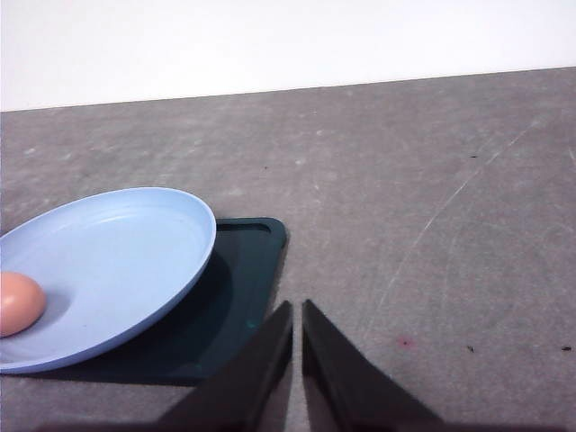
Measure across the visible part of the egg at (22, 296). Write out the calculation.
True span ≈ 3.6 cm
Edge pixels: (22, 274), (22, 329)
Span in the image = 329 − 274 = 55 px
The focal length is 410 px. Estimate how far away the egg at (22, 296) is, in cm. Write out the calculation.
Depth = focal length × true span / span in the image = 410 × 3.6 / 55 = 26.8 cm
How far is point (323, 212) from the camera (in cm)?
37.9
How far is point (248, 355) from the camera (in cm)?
8.7
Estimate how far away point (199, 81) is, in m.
0.710
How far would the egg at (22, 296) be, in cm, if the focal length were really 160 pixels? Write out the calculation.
Depth = focal length × true span / span in the image = 160 × 3.6 / 55 = 10.5 cm
